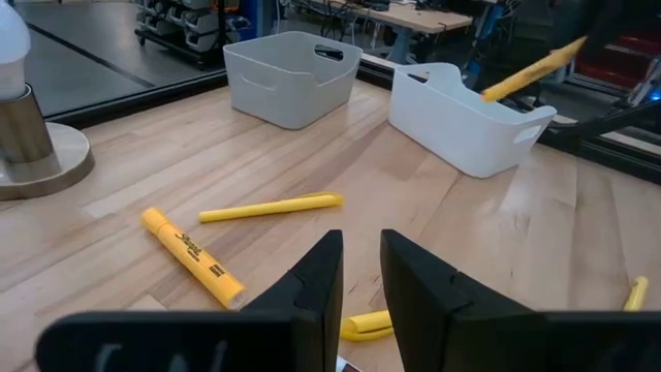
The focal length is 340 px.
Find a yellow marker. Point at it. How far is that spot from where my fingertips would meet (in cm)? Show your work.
Where the fingertips would meet: at (364, 248), depth ~ 11.0 cm
Yellow marker: at (324, 199), depth ~ 33.4 cm
Ahead = object depth - fingertip depth = 33.4 - 11.0 = 22.4 cm
Right of the fingertips ~ -1.8 cm
Down from the fingertips ~ -0.9 cm
Straight-line distance = sqrt(ahead**2 + right**2 + down**2) = sqrt(22.4**2 + (-1.8)**2 + (-0.9)**2) = 22.5 cm
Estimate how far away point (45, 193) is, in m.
0.296
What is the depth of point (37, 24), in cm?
332.1
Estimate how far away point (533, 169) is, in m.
0.469
